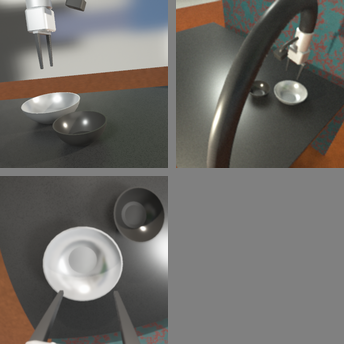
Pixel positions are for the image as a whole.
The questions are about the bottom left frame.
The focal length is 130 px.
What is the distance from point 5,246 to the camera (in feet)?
0.928

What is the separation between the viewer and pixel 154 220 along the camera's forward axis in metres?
0.248

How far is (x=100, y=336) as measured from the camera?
20.28 inches

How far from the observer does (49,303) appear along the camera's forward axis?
34.0 centimetres

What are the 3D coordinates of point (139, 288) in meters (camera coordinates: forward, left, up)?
(0.330, -0.157, -0.081)

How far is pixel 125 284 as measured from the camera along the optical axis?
32.4cm

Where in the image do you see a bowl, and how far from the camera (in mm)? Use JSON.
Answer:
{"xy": [82, 263], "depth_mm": 297}

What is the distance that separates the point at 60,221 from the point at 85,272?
133 mm

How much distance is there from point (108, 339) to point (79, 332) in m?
0.198

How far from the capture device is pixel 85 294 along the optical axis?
28.8 centimetres

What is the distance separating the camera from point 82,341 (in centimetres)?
50.3

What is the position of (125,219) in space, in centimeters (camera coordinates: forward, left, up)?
(26.3, -9.2, 9.2)

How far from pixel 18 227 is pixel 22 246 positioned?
45 millimetres

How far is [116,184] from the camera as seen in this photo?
24.0 cm
